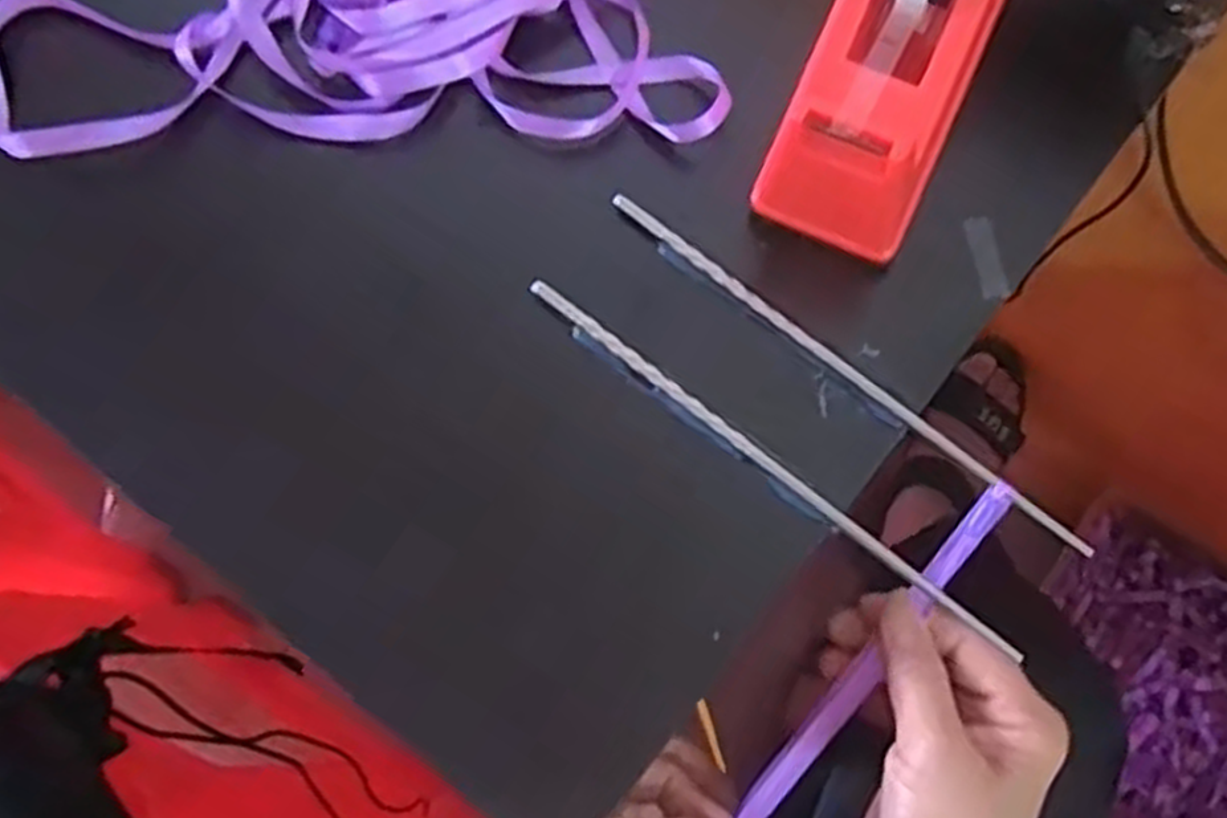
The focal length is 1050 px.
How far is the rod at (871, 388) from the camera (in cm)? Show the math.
Edge pixels: (614, 200), (1092, 554)
Real size: about 22.8 cm
Size in pixels = sqrt((1092 - 614)^2 + (554 - 200)^2) = 595 px
Depth = focal length * real size / size in pixels = 1050 * 22.8 / 595 = 40.2 cm
